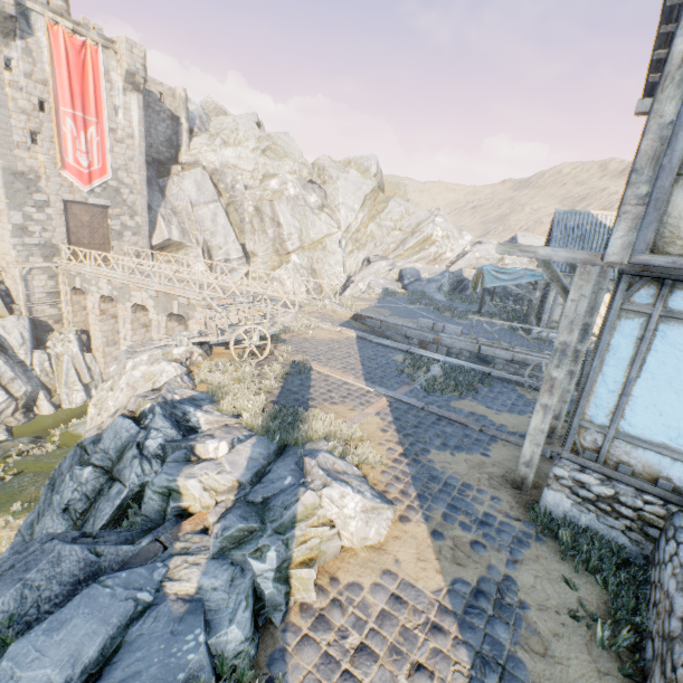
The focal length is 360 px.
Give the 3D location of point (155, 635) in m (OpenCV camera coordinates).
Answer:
(-1.71, 2.72, 3.27)

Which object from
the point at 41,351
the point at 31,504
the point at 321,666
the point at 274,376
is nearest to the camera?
the point at 321,666

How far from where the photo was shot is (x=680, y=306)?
4.54m

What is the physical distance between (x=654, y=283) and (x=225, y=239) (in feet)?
110

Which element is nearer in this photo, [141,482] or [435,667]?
[435,667]

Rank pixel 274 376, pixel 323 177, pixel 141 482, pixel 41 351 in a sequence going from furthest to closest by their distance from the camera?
pixel 323 177
pixel 41 351
pixel 274 376
pixel 141 482

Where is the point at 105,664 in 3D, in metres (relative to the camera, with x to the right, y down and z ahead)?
(-2.04, 2.79, 3.06)

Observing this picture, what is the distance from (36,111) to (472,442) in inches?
1138

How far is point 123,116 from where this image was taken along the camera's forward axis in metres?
25.2

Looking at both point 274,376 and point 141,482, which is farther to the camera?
point 274,376

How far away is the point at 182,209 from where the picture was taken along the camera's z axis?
104ft

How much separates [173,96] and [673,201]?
3845 cm

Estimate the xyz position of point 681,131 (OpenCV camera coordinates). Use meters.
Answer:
(3.65, -2.26, 3.88)

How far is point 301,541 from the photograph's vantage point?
4314mm

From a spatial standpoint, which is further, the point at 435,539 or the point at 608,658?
the point at 435,539

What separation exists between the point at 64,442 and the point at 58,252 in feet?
43.3

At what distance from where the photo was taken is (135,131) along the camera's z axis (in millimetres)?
26148

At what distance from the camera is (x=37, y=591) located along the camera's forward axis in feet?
11.7

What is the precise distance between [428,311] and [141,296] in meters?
17.2

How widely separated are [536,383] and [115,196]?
29237mm

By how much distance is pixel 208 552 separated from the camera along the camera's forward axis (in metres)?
4.13

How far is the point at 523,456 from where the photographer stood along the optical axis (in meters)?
6.16

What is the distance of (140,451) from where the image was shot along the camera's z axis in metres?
6.30
